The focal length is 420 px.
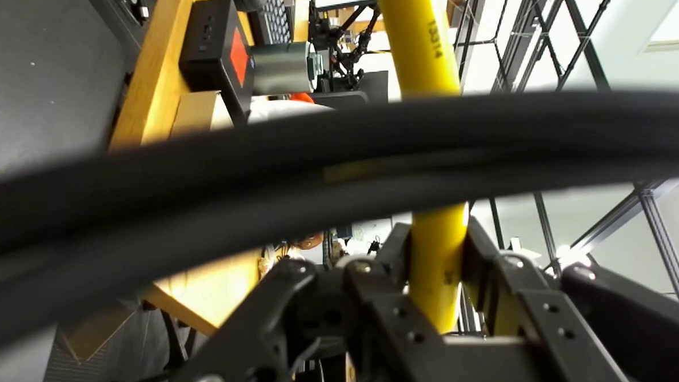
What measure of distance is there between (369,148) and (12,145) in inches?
10.81

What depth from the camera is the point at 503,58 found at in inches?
165.89

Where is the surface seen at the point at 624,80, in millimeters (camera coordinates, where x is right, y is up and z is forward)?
(2656, 1024, 3849)

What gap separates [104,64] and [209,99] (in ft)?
0.42

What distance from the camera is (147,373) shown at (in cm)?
186.6

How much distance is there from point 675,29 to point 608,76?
1.943 feet

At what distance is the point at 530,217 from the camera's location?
514.8 centimetres

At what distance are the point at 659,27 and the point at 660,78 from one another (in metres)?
0.50

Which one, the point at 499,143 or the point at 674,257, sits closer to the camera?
the point at 499,143

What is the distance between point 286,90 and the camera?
680 millimetres

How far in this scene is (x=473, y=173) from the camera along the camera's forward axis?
0.10m

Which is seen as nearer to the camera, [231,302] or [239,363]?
[239,363]

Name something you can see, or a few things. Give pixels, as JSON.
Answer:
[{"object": "black cable", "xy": [326, 168]}]

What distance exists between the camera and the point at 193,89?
51.5cm

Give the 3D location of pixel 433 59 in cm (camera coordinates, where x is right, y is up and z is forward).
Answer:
(2.8, 3.9, 12.5)

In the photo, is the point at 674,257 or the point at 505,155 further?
the point at 674,257

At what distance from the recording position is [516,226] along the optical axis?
5.28 m

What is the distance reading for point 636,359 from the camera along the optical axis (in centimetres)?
10.2
